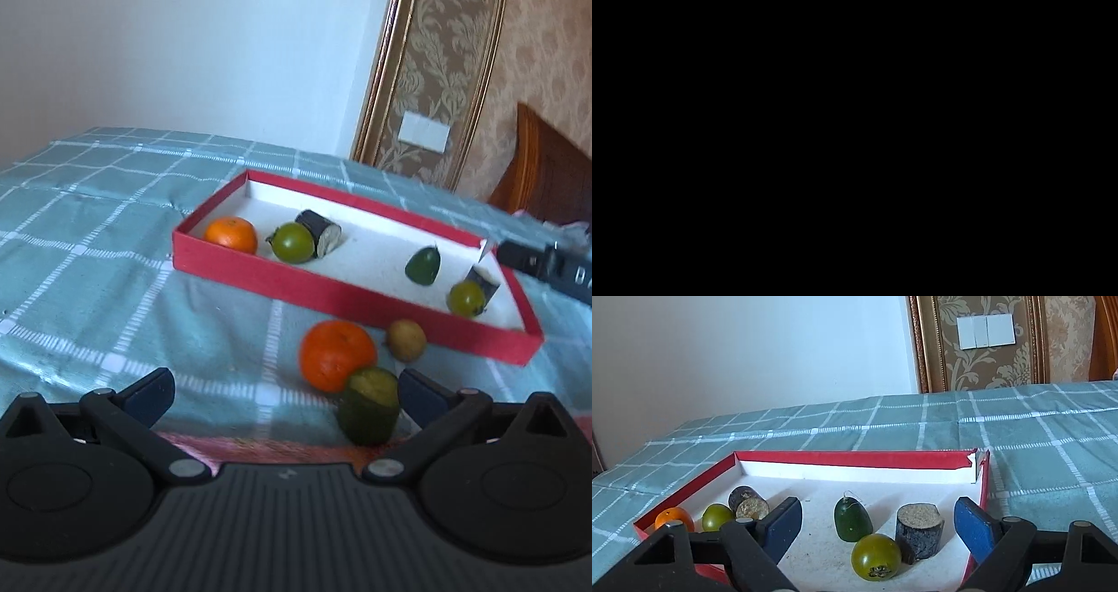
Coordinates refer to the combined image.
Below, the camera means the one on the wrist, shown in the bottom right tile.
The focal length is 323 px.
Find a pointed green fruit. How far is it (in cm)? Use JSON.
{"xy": [852, 520], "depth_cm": 25.0}
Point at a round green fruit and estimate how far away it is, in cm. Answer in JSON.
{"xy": [876, 556], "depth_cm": 19.9}
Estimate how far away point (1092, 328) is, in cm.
90.2
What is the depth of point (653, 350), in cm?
83.8
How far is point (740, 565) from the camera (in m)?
0.066
